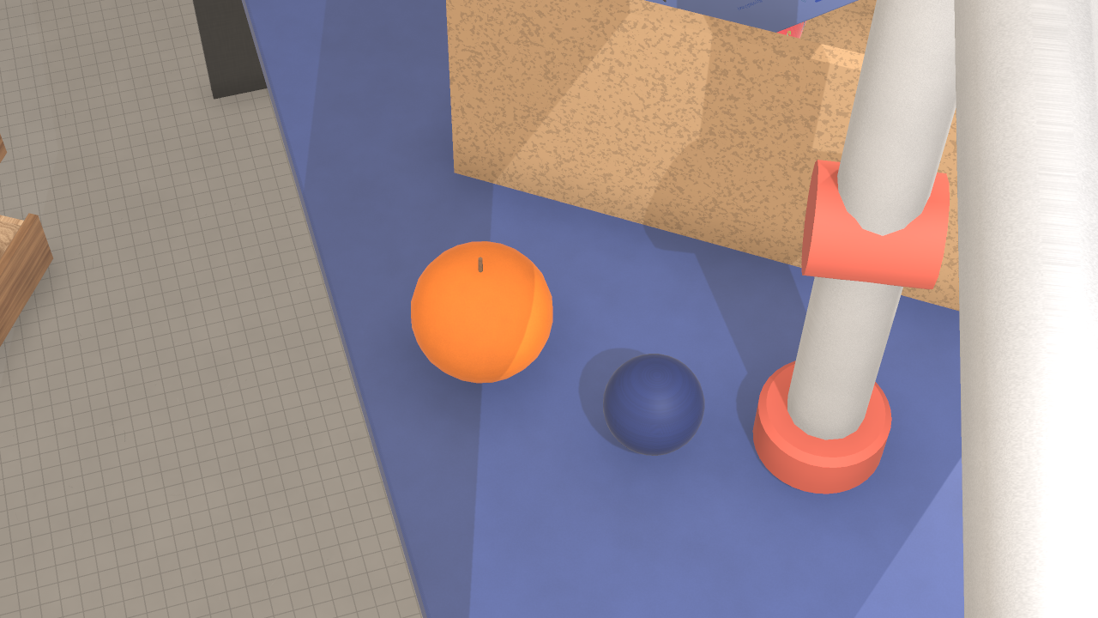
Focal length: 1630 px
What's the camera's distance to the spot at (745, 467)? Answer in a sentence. I'd say 91.7 centimeters.
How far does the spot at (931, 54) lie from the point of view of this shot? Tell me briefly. Approximately 66.3 centimeters.
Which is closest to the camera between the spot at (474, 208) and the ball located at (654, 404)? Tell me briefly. The ball located at (654, 404).
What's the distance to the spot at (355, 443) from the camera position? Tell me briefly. 184.0 centimeters or so.
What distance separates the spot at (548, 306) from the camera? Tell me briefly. Close to 92.1 centimeters.
